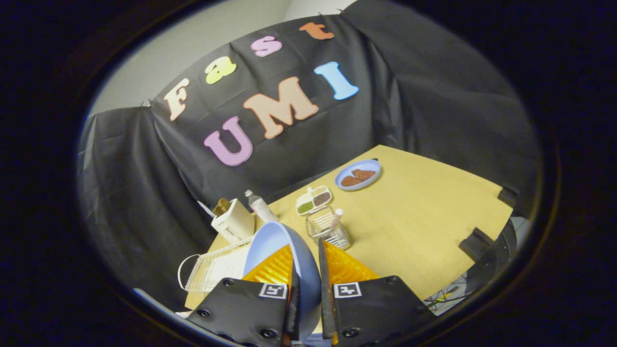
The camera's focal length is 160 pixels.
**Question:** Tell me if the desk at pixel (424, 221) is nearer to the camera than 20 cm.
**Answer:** no

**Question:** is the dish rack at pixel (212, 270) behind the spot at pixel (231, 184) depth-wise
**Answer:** no

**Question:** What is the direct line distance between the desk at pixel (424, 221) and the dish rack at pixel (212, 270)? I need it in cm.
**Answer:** 79.2

